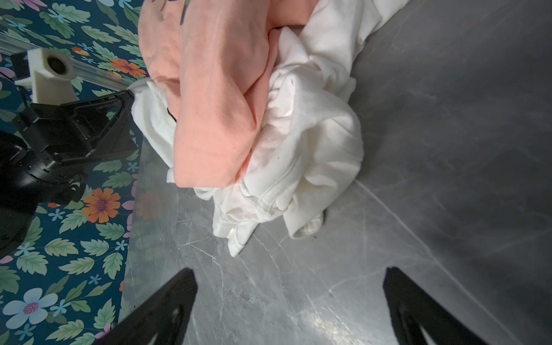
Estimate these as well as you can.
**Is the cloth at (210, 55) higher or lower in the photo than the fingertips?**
Higher.

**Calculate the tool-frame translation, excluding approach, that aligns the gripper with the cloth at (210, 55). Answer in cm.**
Left 5.0 cm, up 9.2 cm.

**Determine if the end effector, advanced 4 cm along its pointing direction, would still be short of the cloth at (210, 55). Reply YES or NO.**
YES.

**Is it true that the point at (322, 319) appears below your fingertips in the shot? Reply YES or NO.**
YES.

